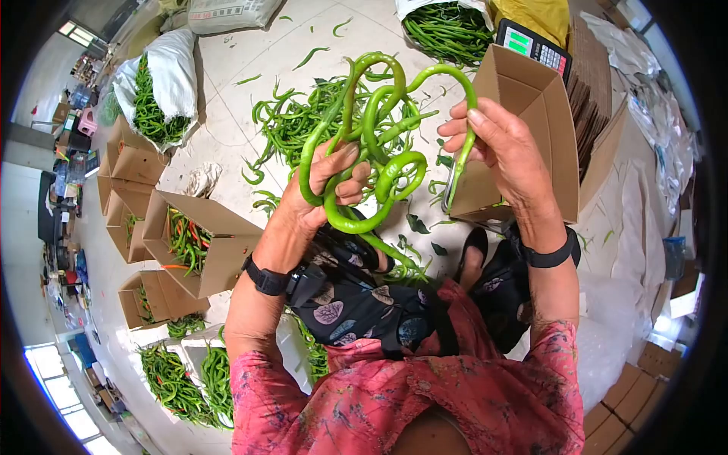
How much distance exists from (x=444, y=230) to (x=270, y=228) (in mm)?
601

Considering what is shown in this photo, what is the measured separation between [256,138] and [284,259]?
75.4cm

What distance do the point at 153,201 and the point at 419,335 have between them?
82.7cm

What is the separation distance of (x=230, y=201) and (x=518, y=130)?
954mm

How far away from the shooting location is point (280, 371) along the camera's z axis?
0.827 ft

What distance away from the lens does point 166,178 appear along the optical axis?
94.8 centimetres

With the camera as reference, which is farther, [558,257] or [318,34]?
[318,34]

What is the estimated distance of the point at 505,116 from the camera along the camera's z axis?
183 millimetres

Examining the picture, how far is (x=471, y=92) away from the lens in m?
0.186

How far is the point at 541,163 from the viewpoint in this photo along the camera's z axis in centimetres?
16.8

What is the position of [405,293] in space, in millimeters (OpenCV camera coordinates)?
(112, 177, 495)

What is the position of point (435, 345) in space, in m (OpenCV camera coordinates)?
(0.135, 0.222, 0.336)

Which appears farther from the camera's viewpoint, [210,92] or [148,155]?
[210,92]

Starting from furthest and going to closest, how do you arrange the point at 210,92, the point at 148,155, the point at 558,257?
the point at 210,92 → the point at 148,155 → the point at 558,257

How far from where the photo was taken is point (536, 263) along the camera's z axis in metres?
0.217

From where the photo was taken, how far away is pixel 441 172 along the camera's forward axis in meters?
0.738

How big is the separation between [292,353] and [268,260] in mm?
562

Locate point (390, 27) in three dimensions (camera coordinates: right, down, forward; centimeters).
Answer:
(15.7, -85.3, 80.4)

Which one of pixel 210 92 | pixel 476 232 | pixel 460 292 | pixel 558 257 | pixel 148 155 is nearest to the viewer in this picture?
pixel 558 257

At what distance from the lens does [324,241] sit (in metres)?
0.385

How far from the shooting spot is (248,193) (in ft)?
2.778

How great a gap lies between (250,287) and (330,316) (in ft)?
0.548
